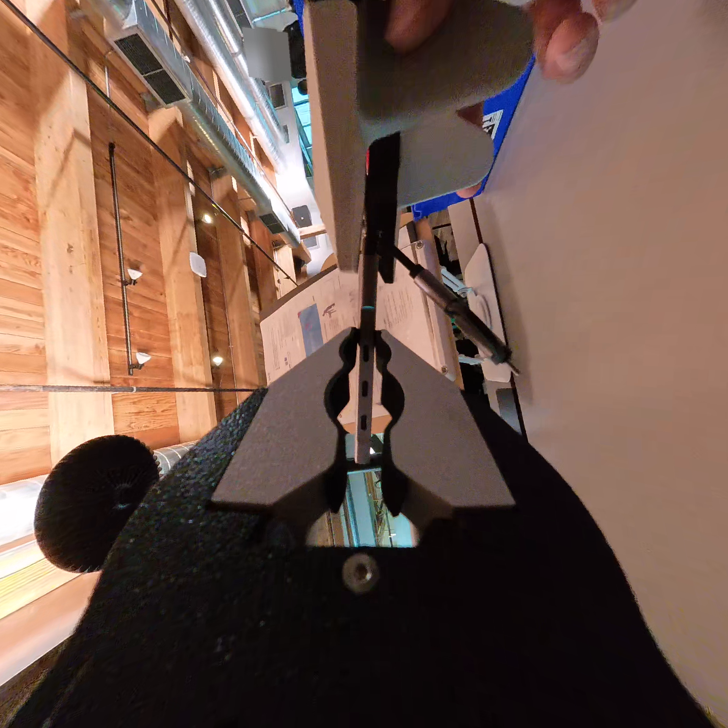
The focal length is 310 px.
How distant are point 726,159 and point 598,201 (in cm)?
8.7

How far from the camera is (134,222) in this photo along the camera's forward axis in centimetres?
331.3

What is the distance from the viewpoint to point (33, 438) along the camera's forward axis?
6.861 ft

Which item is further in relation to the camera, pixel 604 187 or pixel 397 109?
pixel 604 187

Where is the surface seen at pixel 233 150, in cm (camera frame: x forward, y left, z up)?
(412.4, 176.4, 288.0)

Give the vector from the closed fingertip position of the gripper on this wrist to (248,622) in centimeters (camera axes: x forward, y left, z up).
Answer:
(-10.8, 1.7, -5.2)

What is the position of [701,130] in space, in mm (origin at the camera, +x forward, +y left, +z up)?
(146, -161, 111)

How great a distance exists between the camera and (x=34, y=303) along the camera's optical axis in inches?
88.53

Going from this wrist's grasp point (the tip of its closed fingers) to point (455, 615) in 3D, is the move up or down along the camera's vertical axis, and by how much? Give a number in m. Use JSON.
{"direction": "down", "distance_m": 0.052}

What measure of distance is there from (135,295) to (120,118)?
202.6cm

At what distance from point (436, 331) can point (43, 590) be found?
2.44 metres

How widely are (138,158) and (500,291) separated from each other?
475.4 centimetres

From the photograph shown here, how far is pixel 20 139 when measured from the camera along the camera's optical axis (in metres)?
2.36

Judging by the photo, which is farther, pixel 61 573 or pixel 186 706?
pixel 61 573

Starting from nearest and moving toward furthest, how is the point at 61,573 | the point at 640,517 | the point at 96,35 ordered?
the point at 640,517
the point at 61,573
the point at 96,35

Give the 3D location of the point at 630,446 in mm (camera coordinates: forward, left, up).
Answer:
(235, -205, -64)

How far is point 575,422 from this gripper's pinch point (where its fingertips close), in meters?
0.28

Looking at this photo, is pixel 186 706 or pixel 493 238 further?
pixel 493 238

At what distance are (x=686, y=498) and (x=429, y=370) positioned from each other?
21.8cm

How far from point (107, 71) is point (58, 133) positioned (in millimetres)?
1547

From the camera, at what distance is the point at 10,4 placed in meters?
1.90

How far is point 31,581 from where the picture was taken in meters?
1.55

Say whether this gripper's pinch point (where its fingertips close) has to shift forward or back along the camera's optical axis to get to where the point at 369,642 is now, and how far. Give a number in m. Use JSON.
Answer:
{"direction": "back", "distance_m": 0.110}

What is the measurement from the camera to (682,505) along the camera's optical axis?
0.20 m

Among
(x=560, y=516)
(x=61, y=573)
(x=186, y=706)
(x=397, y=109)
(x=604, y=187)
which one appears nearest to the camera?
(x=186, y=706)

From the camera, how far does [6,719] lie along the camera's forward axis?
67.91 inches

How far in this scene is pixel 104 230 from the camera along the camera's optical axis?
2933 mm
